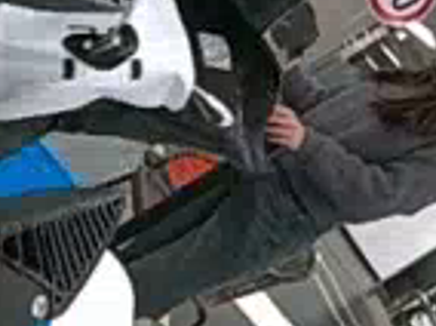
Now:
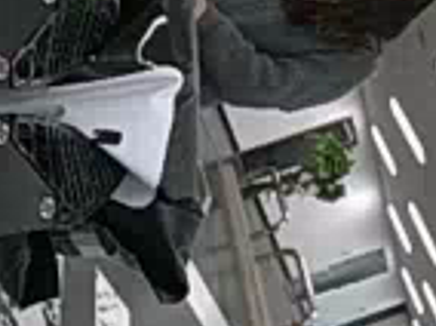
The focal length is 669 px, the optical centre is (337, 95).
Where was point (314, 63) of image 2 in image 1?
[421, 160]
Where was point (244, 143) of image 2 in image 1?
[382, 270]
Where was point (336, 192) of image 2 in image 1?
out of view
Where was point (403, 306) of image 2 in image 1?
out of view
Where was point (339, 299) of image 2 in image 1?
out of view
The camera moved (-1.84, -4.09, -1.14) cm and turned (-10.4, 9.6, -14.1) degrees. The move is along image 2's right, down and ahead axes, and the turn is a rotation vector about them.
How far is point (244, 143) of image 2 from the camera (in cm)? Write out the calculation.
Same point in image 1: (382, 270)
Lens distortion: small
Without the rotation = (382, 270) rotated by (10.4, -9.6, 14.1) degrees = (242, 138)
Parallax in y = 138 - 143 = -5 px, too small to triangulate
Estimated depth ~ 796.4 cm
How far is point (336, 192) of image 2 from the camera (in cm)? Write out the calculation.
Same point in image 1: out of view, so can't triangulate
Estimated depth ~ 801.3 cm
